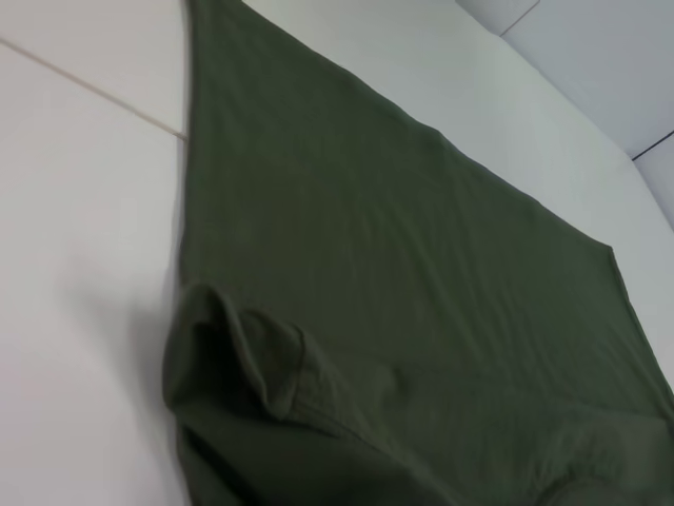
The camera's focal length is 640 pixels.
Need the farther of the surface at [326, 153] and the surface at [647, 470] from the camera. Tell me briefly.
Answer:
Farther: the surface at [647, 470]
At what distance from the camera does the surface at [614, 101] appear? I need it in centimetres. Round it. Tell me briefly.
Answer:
Roughly 106 centimeters.
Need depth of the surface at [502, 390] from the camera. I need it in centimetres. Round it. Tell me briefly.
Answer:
39 centimeters from the camera.
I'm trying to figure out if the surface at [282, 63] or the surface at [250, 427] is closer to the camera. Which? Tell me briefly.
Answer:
the surface at [250, 427]
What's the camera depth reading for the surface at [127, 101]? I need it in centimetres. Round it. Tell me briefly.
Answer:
Roughly 31 centimeters.
